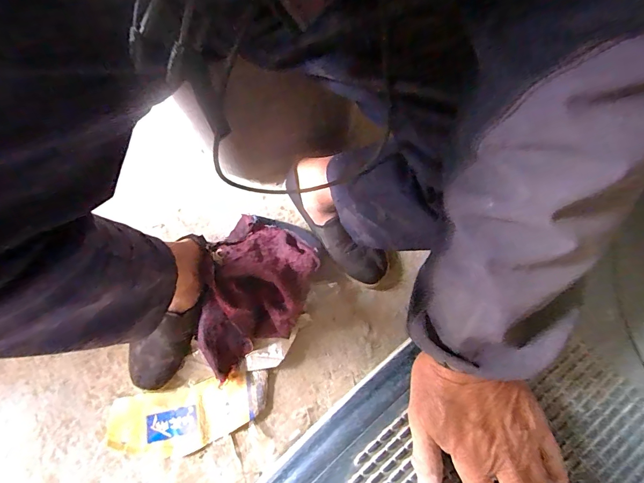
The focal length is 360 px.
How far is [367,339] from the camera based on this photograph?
0.60 metres

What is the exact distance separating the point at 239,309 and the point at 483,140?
454mm

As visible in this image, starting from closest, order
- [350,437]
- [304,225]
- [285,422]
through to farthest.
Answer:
[350,437] < [285,422] < [304,225]

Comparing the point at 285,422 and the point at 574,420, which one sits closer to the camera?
the point at 574,420

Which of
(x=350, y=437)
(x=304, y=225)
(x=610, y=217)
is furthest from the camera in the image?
(x=304, y=225)

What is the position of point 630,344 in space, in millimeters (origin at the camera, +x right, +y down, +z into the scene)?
(257, 86, 294)

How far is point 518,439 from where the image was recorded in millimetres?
246

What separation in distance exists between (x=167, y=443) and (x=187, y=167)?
1.531ft

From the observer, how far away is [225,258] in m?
0.59

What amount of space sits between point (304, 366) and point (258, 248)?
0.21m

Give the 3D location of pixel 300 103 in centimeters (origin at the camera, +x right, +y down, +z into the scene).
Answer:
(-3.0, -19.6, 51.9)

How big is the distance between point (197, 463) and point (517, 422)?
1.637 ft

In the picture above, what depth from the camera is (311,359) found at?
0.60 m

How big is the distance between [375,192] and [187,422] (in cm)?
46.7

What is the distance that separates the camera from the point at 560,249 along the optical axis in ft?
0.62

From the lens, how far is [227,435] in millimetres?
572

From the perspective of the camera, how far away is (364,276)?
62.0 cm

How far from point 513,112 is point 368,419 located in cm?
24.3

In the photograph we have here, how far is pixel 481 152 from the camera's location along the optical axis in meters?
0.19

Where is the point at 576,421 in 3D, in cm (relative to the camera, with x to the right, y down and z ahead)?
(20.4, 14.4, 28.5)

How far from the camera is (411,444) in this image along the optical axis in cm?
27.8
